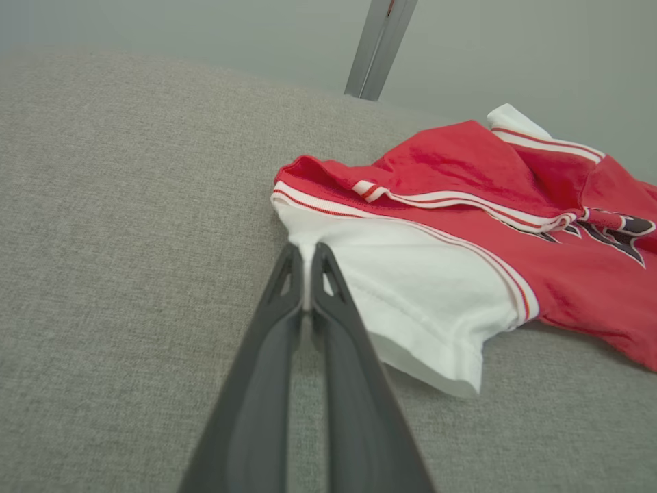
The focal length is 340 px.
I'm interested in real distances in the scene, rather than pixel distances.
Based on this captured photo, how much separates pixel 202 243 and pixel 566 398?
210mm

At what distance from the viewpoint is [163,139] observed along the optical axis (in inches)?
8.97

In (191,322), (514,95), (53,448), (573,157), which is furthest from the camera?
(514,95)

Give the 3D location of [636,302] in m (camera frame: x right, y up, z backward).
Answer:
(0.198, -0.036, -0.227)

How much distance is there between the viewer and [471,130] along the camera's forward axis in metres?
0.275

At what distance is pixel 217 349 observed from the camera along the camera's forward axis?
0.150 meters

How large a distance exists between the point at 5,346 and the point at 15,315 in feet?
0.047

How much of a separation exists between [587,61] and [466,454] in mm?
771

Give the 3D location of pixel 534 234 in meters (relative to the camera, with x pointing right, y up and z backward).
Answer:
(0.146, 0.009, -0.249)

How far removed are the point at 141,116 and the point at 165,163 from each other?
0.209 ft

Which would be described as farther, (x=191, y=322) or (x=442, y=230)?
(x=442, y=230)

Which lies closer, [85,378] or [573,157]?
[85,378]

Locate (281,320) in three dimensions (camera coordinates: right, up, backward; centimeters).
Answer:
(-1.0, -1.7, -7.4)

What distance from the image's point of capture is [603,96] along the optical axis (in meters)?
0.682

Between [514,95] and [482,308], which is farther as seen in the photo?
[514,95]

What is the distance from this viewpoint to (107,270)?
157 millimetres

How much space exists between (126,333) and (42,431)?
0.045 metres

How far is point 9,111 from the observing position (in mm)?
215

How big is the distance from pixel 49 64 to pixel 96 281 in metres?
0.261

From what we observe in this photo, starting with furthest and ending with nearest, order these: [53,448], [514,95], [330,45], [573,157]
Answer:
[514,95] > [330,45] > [573,157] > [53,448]

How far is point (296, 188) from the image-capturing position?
197 mm

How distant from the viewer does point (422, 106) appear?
692 mm

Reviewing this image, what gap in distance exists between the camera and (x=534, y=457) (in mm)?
162
